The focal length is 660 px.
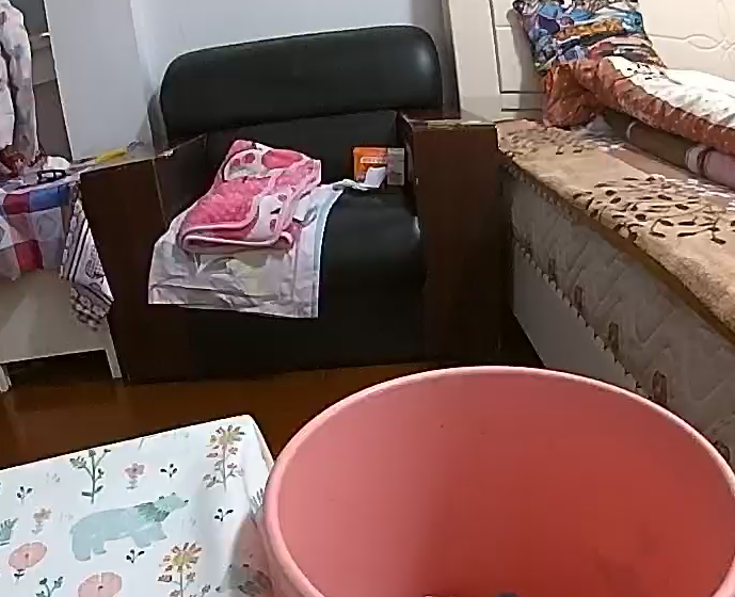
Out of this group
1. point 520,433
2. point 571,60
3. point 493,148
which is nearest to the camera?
point 520,433

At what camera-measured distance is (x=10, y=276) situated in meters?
1.423

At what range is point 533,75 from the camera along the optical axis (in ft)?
6.039

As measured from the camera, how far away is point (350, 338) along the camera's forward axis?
146.5cm

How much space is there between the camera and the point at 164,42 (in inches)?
75.57

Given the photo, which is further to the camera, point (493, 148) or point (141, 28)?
point (141, 28)

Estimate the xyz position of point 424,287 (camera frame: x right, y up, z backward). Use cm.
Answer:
(12.2, 2.6, -143.1)

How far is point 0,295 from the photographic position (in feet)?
4.904

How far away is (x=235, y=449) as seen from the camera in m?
0.363

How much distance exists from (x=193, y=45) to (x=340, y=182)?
2.567 ft

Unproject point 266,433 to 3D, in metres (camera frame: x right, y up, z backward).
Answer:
(-0.204, -0.270, -1.296)

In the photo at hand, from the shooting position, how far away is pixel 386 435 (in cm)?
36.3

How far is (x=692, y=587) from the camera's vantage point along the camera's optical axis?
0.894ft

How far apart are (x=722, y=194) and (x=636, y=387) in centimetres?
34.6

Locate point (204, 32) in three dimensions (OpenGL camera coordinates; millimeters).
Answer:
(-486, 862, -1921)

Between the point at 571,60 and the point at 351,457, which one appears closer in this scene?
the point at 351,457

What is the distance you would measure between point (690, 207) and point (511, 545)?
630 mm

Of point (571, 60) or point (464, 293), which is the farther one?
point (571, 60)

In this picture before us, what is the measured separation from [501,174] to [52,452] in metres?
1.175

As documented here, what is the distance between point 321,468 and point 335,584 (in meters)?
0.070

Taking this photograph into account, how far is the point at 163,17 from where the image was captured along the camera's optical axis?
1.895m

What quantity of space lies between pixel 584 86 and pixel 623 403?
54.57 inches

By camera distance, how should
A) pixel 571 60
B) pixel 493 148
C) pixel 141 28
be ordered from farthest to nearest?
pixel 141 28 > pixel 571 60 > pixel 493 148
